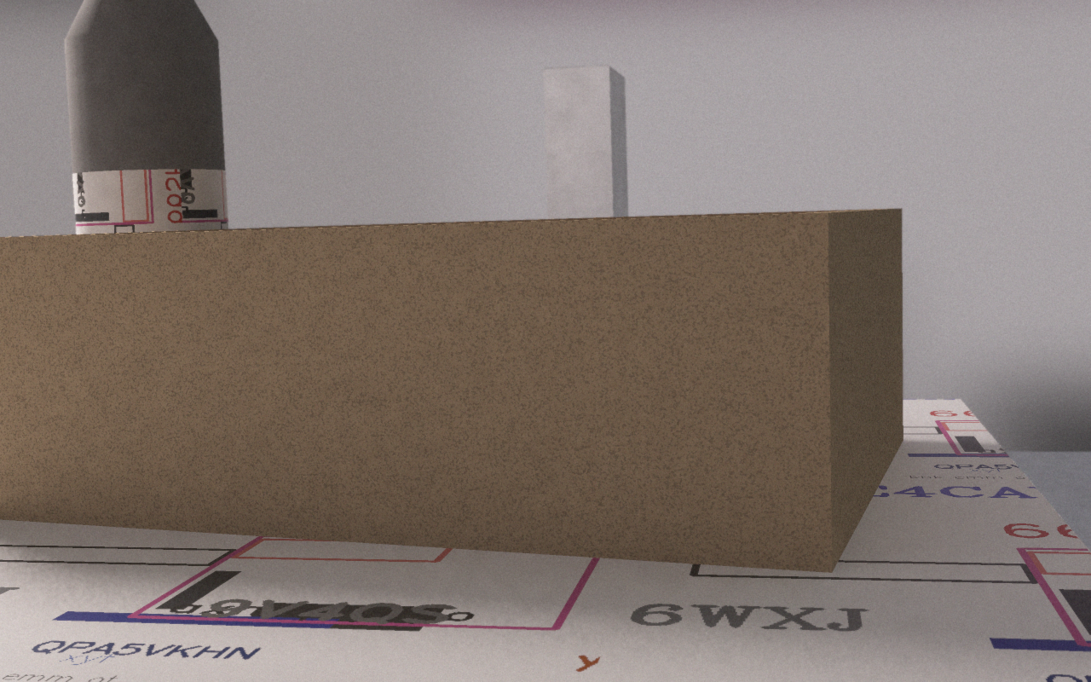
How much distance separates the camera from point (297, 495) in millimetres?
509

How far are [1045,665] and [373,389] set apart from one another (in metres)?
0.254

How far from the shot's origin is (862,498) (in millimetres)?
520

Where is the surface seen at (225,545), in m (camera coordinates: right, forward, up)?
(-0.123, 0.504, -0.078)

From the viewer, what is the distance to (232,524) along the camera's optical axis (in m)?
0.521

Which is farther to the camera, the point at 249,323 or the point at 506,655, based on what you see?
the point at 249,323

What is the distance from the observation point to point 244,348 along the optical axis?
51.1 cm

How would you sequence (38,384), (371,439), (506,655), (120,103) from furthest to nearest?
1. (120,103)
2. (38,384)
3. (371,439)
4. (506,655)

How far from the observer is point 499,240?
0.469 metres

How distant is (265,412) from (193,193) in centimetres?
29.2

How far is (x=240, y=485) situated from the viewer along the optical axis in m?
0.518

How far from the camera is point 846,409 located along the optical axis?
47.4cm

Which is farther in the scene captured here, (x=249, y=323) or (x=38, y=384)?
(x=38, y=384)

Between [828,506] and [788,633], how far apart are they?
0.071 meters

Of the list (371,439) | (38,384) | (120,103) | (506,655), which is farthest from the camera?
(120,103)

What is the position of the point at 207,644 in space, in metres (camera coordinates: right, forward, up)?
(-0.099, 0.385, -0.089)

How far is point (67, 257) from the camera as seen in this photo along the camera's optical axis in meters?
0.536

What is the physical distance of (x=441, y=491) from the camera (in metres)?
0.487

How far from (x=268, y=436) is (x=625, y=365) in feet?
0.486

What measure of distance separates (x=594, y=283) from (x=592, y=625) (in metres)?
0.124

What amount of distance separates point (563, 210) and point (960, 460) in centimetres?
189.2

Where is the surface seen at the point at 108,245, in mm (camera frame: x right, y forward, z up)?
(-175, 528, 39)
